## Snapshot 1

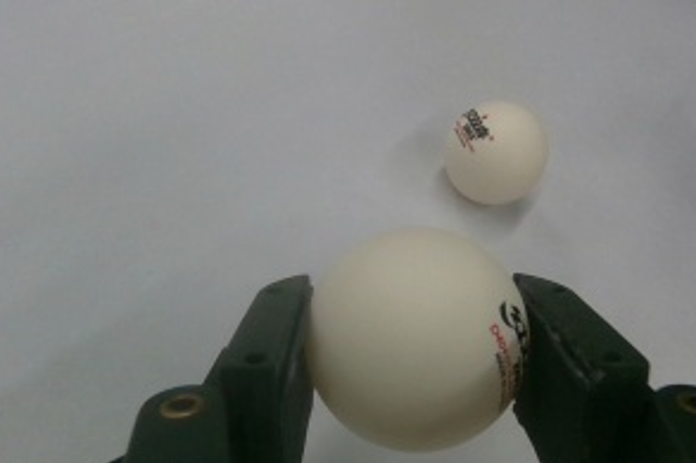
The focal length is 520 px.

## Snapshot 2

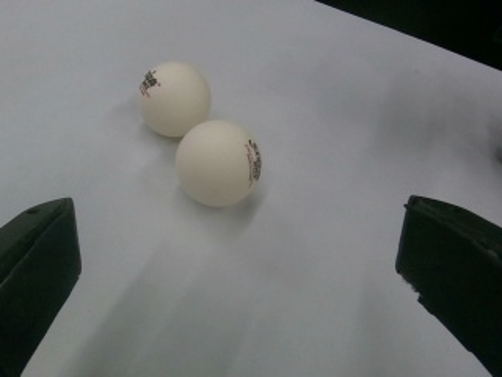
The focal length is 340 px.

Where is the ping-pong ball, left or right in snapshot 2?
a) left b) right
a) left
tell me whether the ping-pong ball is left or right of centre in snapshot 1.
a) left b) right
b) right
